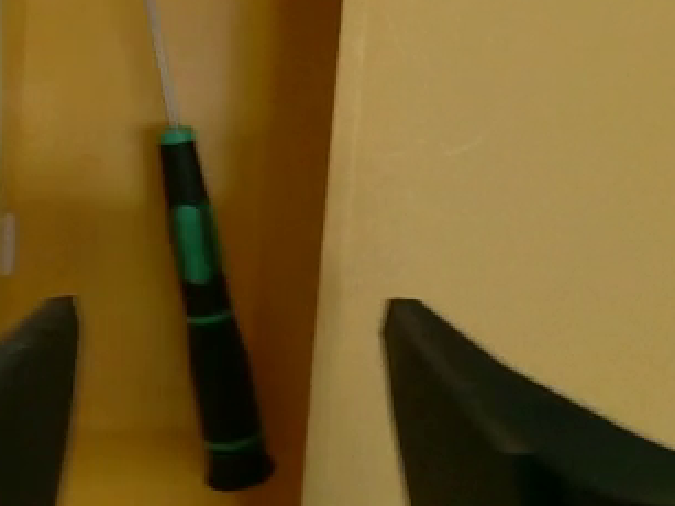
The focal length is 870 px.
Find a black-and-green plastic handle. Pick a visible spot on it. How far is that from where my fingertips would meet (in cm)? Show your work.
Where the fingertips would meet: pixel (229, 316), depth ~ 14.9 cm
Black-and-green plastic handle: pixel (238, 460), depth ~ 22.4 cm
Forward = object depth - fingertip depth = 22.4 - 14.9 = 7.5 cm
Right of the fingertips ~ 0.1 cm
Down from the fingertips ~ 4.9 cm
Total distance = sqrt(forward**2 + right**2 + down**2) = sqrt(7.5**2 + 0.1**2 + 4.9**2) = 9.0 cm
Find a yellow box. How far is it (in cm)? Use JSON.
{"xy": [594, 108], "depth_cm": 19.6}
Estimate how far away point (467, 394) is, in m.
0.098
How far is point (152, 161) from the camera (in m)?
0.235
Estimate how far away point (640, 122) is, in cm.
19.9
